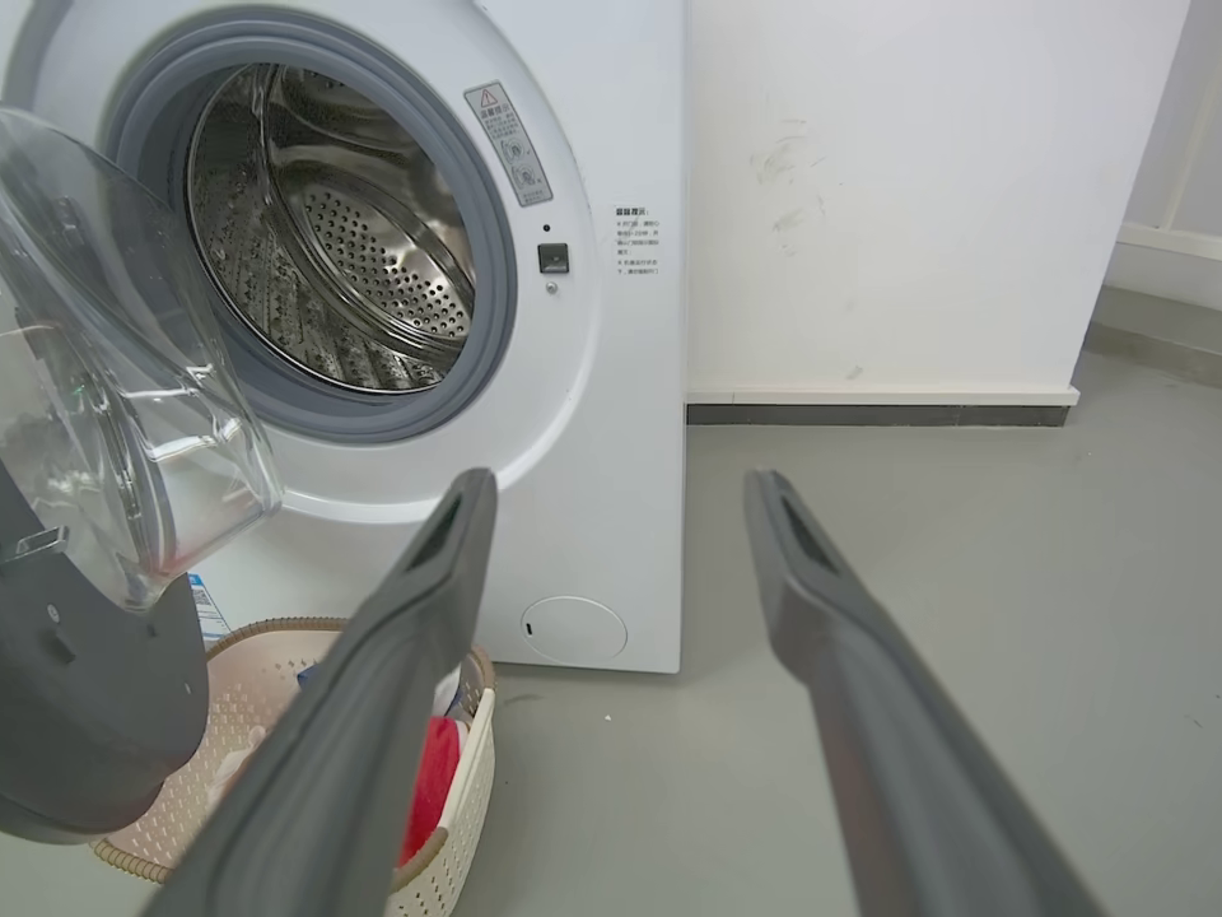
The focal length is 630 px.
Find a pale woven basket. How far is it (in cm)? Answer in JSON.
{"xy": [470, 768], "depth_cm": 47.8}
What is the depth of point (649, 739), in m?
0.661
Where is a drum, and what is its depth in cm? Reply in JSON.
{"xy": [334, 256], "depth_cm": 88.4}
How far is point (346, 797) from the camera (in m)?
0.063
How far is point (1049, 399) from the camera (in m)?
1.079
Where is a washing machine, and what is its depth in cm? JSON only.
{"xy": [588, 447], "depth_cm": 53.7}
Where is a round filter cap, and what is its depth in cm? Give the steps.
Pixel: (574, 628)
Edge pixels: (525, 631), (626, 631)
Size in the image = 626 - 525 = 101 px
Actual size ≈ 11.0 cm
Depth = focal length * actual size / size in the image = 630 * 11.0 / 101 = 68.6 cm
